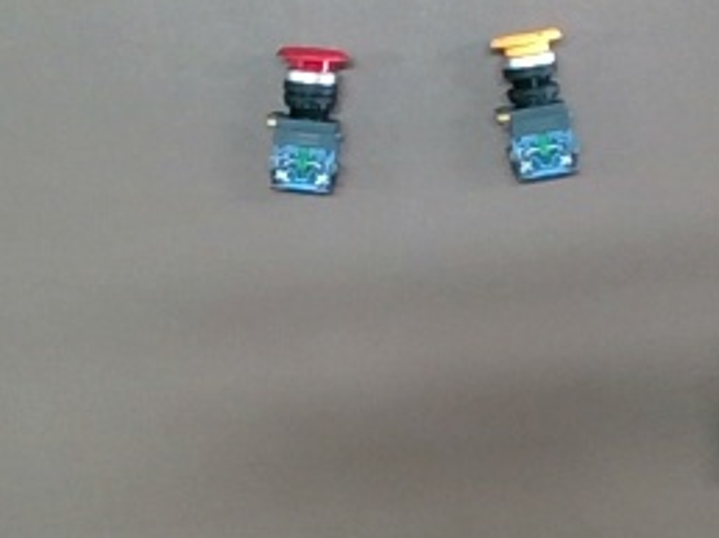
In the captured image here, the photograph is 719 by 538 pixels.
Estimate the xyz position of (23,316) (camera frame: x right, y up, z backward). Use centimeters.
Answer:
(-19.4, -2.7, -64.2)

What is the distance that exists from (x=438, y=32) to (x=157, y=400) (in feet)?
0.881

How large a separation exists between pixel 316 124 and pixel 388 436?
0.190 metres

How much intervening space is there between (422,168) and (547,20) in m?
0.109

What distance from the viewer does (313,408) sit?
25.19 inches

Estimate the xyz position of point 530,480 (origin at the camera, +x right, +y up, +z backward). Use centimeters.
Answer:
(10.2, -12.4, -63.9)

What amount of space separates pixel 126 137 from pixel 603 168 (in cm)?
27.1

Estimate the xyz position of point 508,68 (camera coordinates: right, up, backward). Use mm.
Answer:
(81, 109, -576)

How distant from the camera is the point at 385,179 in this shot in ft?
2.016

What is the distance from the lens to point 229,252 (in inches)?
24.72

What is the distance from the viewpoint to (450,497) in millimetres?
643

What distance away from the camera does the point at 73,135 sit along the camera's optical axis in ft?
2.040

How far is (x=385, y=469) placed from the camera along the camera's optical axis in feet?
2.111

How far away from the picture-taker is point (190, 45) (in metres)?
0.609

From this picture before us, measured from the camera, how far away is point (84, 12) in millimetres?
610

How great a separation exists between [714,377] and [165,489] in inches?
12.98

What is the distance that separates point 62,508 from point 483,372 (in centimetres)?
26.3

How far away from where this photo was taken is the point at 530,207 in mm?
612
